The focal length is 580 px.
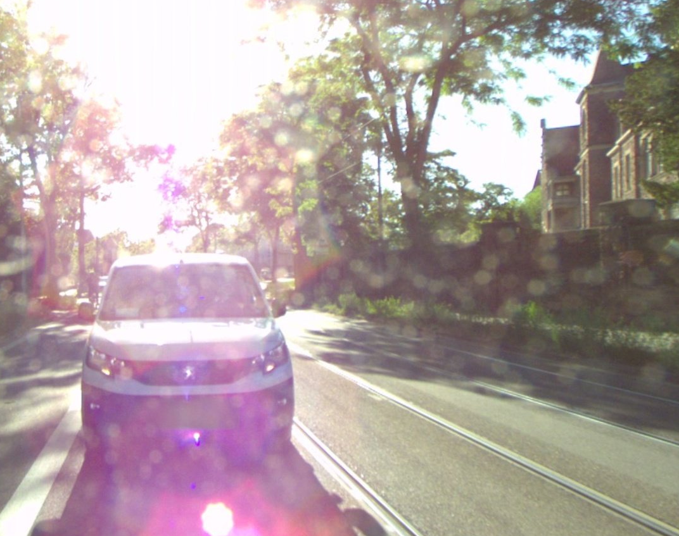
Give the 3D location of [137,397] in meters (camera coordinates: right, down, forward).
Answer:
(-1.48, 0.94, 3.94)

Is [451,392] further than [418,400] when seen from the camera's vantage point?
Yes

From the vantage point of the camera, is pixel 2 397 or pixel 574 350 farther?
pixel 574 350

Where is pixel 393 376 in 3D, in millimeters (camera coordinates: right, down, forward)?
(681, 1723, 9693)

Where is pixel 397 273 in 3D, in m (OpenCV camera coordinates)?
(2.03, 0.27, 26.35)

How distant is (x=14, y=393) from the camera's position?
7432mm

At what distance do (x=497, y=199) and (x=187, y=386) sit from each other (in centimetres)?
8360

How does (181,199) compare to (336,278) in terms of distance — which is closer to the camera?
(336,278)

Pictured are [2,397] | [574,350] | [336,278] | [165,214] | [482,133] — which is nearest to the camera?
[2,397]

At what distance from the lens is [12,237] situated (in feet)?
87.7

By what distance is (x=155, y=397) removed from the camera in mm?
4040

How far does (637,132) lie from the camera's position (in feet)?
60.4

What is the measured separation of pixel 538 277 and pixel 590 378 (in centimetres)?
763

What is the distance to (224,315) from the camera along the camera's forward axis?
20.4 feet

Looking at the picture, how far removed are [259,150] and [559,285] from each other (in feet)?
59.4

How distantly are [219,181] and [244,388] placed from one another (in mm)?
46471

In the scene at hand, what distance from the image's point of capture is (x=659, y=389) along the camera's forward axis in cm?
924

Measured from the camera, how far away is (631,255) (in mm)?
14697

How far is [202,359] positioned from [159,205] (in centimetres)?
6946

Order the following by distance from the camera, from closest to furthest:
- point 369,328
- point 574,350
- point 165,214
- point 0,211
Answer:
point 574,350, point 369,328, point 0,211, point 165,214

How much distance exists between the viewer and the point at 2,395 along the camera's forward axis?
731 centimetres

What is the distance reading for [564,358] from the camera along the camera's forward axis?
11020 millimetres

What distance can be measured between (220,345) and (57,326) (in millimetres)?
15775
